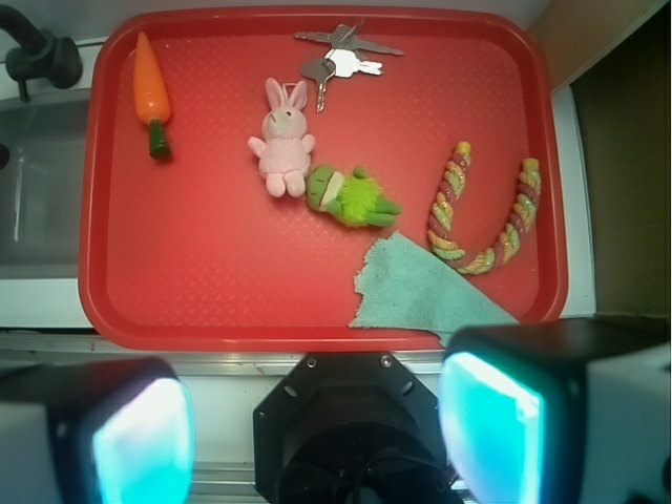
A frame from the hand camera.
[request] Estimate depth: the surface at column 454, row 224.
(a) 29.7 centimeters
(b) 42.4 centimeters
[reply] (a) 29.7 centimeters
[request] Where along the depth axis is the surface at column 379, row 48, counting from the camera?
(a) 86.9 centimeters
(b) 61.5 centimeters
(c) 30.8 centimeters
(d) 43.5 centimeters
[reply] (c) 30.8 centimeters
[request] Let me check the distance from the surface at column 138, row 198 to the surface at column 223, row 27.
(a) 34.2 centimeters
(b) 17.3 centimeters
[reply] (b) 17.3 centimeters
